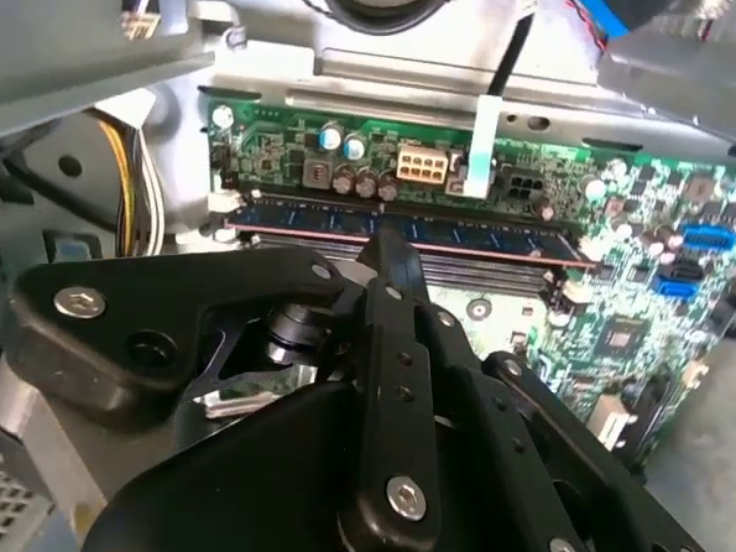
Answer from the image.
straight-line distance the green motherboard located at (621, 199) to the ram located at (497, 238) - 59 mm
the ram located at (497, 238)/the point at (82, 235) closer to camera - the ram located at (497, 238)
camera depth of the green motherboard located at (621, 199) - 199 mm
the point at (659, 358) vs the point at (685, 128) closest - the point at (685, 128)
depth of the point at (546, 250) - 182 mm
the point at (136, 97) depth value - 165 mm
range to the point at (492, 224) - 197 mm
